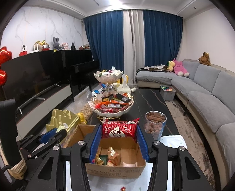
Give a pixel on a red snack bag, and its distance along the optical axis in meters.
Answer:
[120,129], 0.110 meters

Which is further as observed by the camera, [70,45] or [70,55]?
[70,45]

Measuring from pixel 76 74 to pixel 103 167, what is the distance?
72.23 inches

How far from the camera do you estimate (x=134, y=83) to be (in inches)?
97.78

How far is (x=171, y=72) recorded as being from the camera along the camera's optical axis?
1.958m

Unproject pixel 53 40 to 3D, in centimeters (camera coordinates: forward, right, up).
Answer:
(118.3, -137.3, 127.4)

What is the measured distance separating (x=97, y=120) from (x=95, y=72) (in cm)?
193.9

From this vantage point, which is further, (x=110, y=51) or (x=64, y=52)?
(x=110, y=51)

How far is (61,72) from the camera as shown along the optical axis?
1.506 meters

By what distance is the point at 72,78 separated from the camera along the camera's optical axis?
162.6 centimetres

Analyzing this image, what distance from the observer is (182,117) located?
1.086m

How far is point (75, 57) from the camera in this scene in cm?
179.3

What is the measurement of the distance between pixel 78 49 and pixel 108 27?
1103 mm

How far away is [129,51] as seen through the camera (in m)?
2.210

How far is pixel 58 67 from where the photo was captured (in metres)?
1.435

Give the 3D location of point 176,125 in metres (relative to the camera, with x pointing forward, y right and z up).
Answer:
(0.977, 0.753, -0.317)

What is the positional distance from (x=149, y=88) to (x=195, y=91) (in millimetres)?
1059

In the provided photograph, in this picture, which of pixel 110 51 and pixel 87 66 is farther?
pixel 110 51
